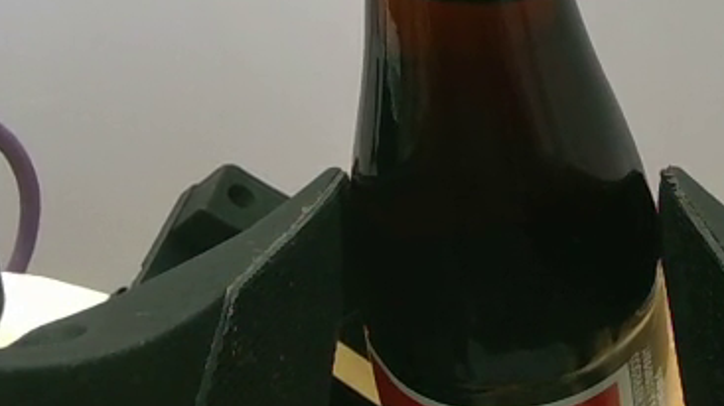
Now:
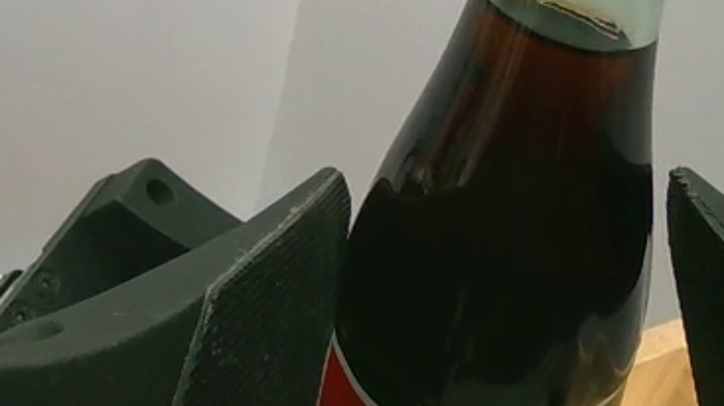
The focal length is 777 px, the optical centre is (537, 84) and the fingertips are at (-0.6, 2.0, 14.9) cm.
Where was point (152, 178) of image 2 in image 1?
[232, 183]
